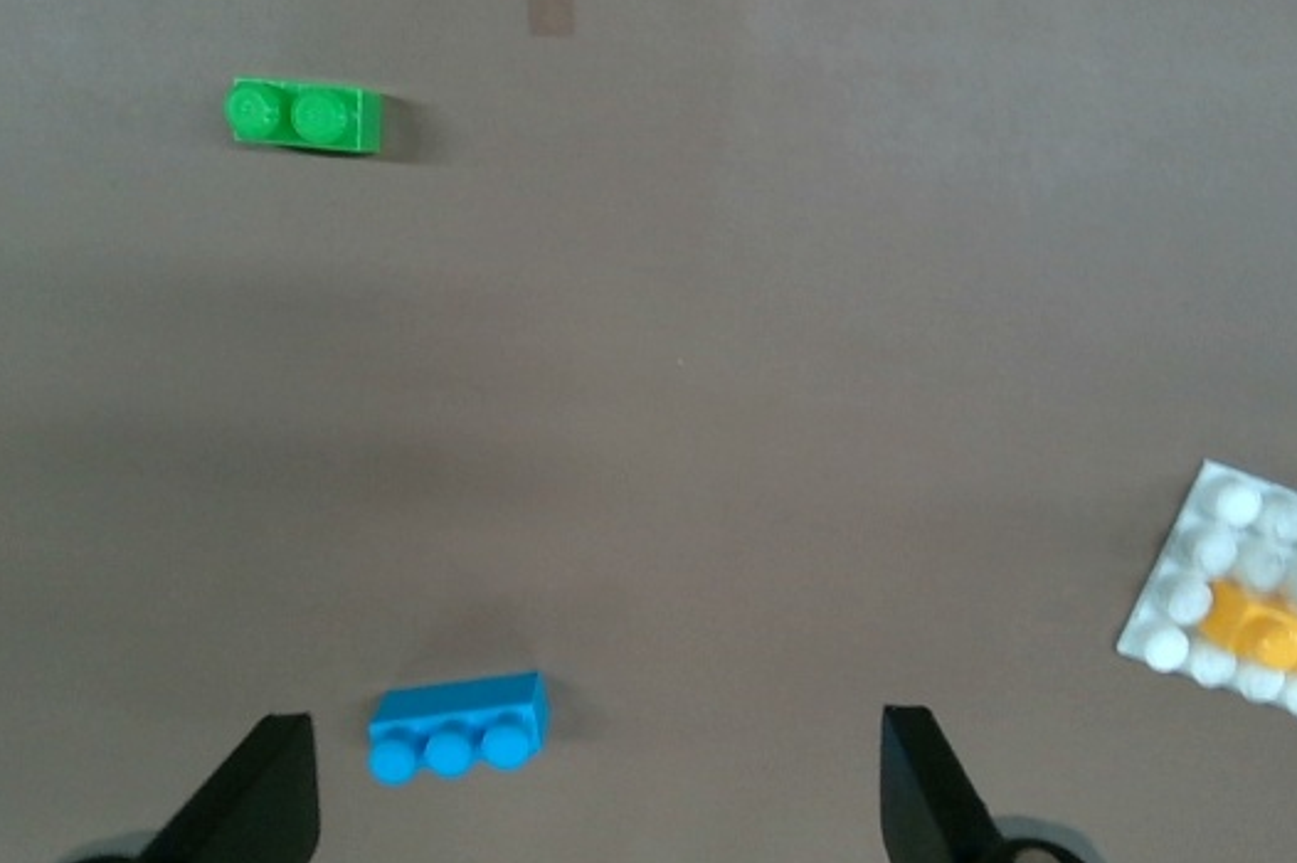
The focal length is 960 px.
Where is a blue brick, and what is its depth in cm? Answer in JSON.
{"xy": [454, 728], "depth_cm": 53.5}
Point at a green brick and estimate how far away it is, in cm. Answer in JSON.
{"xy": [306, 117], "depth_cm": 45.7}
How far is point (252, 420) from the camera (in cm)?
54.2
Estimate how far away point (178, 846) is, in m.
0.117
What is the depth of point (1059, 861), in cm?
10.3
